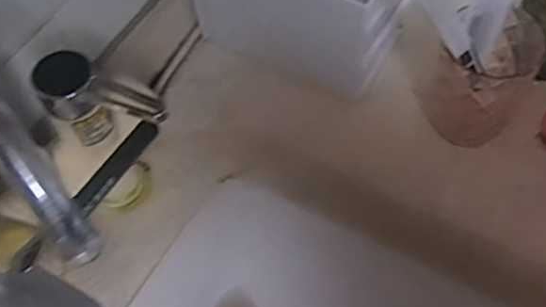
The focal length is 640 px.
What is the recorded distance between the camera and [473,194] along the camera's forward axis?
532 millimetres

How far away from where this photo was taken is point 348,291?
589 millimetres

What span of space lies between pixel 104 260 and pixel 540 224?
13.72 inches

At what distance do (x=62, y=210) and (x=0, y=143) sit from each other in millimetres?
38

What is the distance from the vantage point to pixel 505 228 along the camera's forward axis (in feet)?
1.68

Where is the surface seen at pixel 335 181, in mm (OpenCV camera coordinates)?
(54, 24, 551)

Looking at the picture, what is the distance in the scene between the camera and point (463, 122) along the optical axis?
51.5 centimetres

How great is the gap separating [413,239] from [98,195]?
0.823ft

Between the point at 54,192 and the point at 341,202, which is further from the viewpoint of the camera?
the point at 341,202

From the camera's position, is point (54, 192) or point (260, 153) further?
point (260, 153)

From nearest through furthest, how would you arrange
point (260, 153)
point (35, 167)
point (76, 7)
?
point (35, 167), point (76, 7), point (260, 153)

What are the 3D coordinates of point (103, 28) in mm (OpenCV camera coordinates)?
(-140, -102, 534)

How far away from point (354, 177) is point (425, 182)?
59mm

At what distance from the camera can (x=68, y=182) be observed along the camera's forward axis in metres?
0.46

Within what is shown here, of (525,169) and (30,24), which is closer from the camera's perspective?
(30,24)

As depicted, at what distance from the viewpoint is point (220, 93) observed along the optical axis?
1.966 feet

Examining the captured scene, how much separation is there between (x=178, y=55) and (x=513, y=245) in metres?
0.35

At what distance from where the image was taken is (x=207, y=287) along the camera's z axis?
0.62 meters

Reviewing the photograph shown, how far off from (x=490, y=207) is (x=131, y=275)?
29.8cm

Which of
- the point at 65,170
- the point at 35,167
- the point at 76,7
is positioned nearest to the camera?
the point at 35,167

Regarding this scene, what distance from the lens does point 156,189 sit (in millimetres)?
557

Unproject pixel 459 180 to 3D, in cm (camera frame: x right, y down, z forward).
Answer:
(15.7, 2.3, 54.1)

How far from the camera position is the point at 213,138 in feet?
1.88
